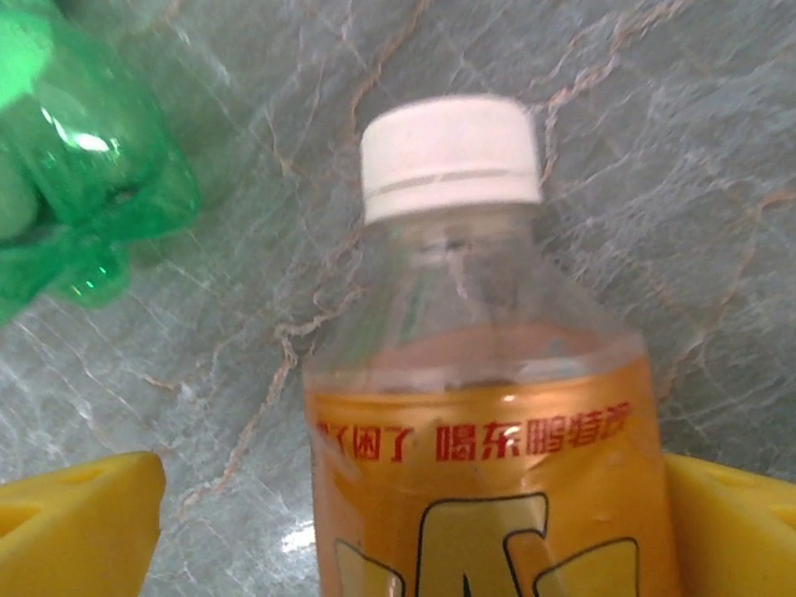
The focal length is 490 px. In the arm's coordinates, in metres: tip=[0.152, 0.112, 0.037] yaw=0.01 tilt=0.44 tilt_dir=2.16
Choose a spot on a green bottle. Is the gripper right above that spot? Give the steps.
Green bottle: pixel (75, 162)
Where the gripper would land: (404, 477)
Gap right in the picture ~ -0.058 m
Gap up in the picture ~ 0.060 m
Picture right, in the arm's axes = (cos(yaw), sin(yaw)) = (cos(0.01), sin(0.01)) = (1.000, 0.010)
Picture up, in the arm's axes = (-sin(yaw), cos(yaw)) = (-0.010, 1.000)
Move = gap right * picture right + gap up * picture up = -0.058 * (1.000, 0.010) + 0.060 * (-0.010, 1.000) = (-0.059, 0.059) m
Goal = tip + move = (0.152, 0.112) + (-0.059, 0.059) = (0.093, 0.171) m
Distance to move = sqrt((-0.059)**2 + 0.059**2) = 0.083 m
Lined up (within 0.02 m)? 0.083 >= 0.02, so no
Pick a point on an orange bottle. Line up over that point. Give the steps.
Orange bottle: pixel (485, 423)
Where the gripper would land: (404, 477)
Gap right in the picture ~ 0.017 m
Gap up in the picture ~ 0.020 m
Picture right, in the arm's axes = (cos(yaw), sin(yaw)) = (cos(0.01), sin(0.01)) = (1.000, 0.010)
Picture up, in the arm's axes = (-sin(yaw), cos(yaw)) = (-0.010, 1.000)
Move = gap right * picture right + gap up * picture up = 0.017 * (1.000, 0.010) + 0.020 * (-0.010, 1.000) = (0.017, 0.020) m
Goal = tip + move = (0.152, 0.112) + (0.017, 0.020) = (0.169, 0.132) m
Distance to move = sqrt(0.017**2 + 0.020**2) = 0.026 m
Lined up before the move (within 0.02 m)? 0.026 >= 0.02, so no
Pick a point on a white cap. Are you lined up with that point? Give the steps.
White cap: pixel (450, 156)
Where the gripper would land: (404, 477)
Gap right in the picture ~ 0.009 m
Gap up in the picture ~ 0.060 m
Picture right, in the arm's axes = (cos(yaw), sin(yaw)) = (cos(0.01), sin(0.01)) = (1.000, 0.010)
Picture up, in the arm's axes = (-sin(yaw), cos(yaw)) = (-0.010, 1.000)
Move = gap right * picture right + gap up * picture up = 0.009 * (1.000, 0.010) + 0.060 * (-0.010, 1.000) = (0.008, 0.060) m
Goal = tip + move = (0.152, 0.112) + (0.008, 0.060) = (0.160, 0.172) m
Distance to move = sqrt(0.008**2 + 0.060**2) = 0.061 m
Lined up (within 0.02 m)? 0.061 >= 0.02, so no
